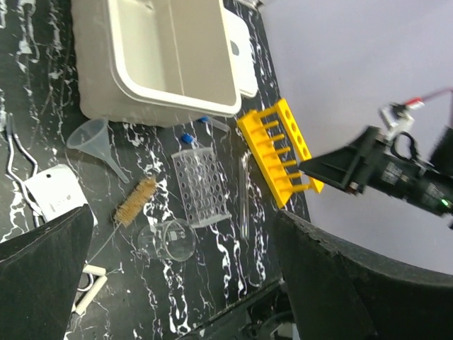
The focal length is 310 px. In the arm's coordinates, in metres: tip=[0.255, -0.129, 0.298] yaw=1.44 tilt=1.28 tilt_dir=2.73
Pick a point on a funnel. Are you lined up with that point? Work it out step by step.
Funnel: at (89, 138)
Going straight down, the gripper lands at: (13, 241)
Gap right in the picture ≈ 0.069 m
Gap up in the picture ≈ 0.142 m
Picture right, in the arm's axes = (cos(yaw), sin(yaw)) = (cos(1.44), sin(1.44)) = (0.130, 0.991)
Picture up, in the arm's axes = (-sin(yaw), cos(yaw)) = (-0.991, 0.130)
Move = gap right * picture right + gap up * picture up = 0.069 * (0.130, 0.991) + 0.142 * (-0.991, 0.130) = (-0.132, 0.087) m
Goal = tip + move = (0.255, -0.129) + (-0.132, 0.087) = (0.123, -0.042) m
Distance to move = sqrt((-0.132)^2 + 0.087^2) = 0.158 m
Lined up (within 0.02 m)? 0.158 >= 0.02, so no
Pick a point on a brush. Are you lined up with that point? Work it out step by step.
Brush: at (129, 210)
Going straight down, the gripper lands at: (13, 241)
Gap right in the picture ≈ 0.138 m
Gap up in the picture ≈ 0.050 m
Picture right, in the arm's axes = (cos(yaw), sin(yaw)) = (cos(1.44), sin(1.44)) = (0.130, 0.991)
Picture up, in the arm's axes = (-sin(yaw), cos(yaw)) = (-0.991, 0.130)
Move = gap right * picture right + gap up * picture up = 0.138 * (0.130, 0.991) + 0.050 * (-0.991, 0.130) = (-0.032, 0.143) m
Goal = tip + move = (0.255, -0.129) + (-0.032, 0.143) = (0.223, 0.014) m
Distance to move = sqrt((-0.032)^2 + 0.143^2) = 0.147 m
Lined up (within 0.02 m)? 0.147 >= 0.02, so no
